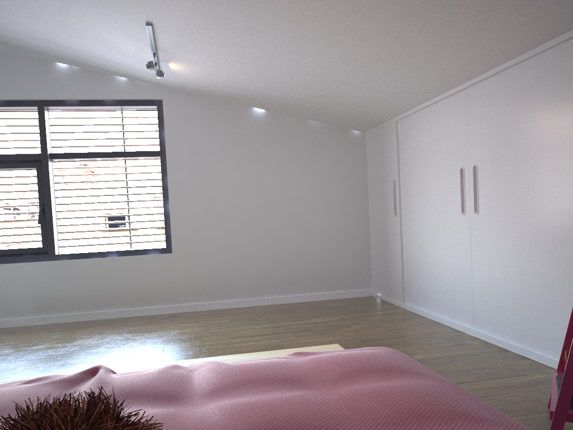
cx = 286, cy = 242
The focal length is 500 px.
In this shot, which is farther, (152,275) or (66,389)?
(152,275)

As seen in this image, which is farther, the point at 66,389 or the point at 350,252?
the point at 350,252

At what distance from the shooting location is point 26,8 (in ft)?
11.3

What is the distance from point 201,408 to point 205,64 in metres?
3.35

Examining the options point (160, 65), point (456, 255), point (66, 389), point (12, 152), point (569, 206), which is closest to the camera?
point (66, 389)

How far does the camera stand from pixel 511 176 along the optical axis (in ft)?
9.94

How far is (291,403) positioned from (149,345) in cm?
277

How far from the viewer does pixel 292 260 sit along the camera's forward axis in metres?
5.21

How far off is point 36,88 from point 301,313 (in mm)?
3258

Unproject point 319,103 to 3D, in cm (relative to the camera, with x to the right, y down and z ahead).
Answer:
(30, -126, 452)

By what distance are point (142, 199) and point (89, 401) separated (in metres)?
4.86

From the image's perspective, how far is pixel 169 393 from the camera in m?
1.31

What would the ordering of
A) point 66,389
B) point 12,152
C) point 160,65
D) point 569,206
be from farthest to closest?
1. point 12,152
2. point 160,65
3. point 569,206
4. point 66,389

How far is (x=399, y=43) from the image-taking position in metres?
2.96

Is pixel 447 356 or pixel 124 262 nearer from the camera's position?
pixel 447 356

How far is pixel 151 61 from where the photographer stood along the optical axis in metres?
3.88

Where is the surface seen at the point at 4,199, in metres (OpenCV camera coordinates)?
(-2.73, -0.42, 4.79)

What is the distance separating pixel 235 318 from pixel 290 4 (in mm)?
2762

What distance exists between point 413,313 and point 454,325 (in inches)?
25.8

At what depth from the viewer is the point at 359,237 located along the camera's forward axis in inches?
210

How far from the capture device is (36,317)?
4718 millimetres

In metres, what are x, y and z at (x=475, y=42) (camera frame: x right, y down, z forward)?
(1.06, -1.12, 2.77)

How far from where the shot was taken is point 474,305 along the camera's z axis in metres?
3.51
